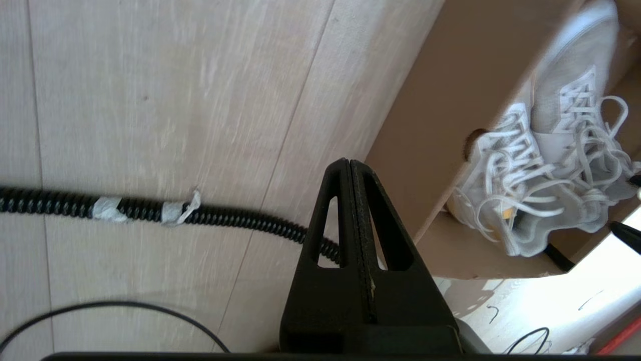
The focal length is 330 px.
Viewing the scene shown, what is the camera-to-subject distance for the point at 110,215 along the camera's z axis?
1.013 feet

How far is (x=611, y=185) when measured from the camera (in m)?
0.37

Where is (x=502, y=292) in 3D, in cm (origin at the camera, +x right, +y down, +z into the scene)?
(44.1, 25.8, 77.1)

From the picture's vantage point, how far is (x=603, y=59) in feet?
1.07

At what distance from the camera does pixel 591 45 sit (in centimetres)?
31.4

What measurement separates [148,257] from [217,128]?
18.9 cm

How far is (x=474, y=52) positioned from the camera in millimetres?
266

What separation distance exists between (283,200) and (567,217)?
324mm

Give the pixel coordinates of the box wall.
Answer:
(450, 100)

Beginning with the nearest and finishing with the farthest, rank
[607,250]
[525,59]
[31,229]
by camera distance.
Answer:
[525,59]
[31,229]
[607,250]

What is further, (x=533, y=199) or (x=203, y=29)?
(x=533, y=199)

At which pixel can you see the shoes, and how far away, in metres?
(551, 151), 0.362 metres

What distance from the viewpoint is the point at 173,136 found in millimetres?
303

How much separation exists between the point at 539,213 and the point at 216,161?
361 mm

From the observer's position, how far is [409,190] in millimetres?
317

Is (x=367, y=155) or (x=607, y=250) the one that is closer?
(x=367, y=155)

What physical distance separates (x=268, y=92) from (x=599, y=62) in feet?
1.10

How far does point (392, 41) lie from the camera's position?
0.31m

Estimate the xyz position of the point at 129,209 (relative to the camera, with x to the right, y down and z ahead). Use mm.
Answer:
(-183, 24, 316)
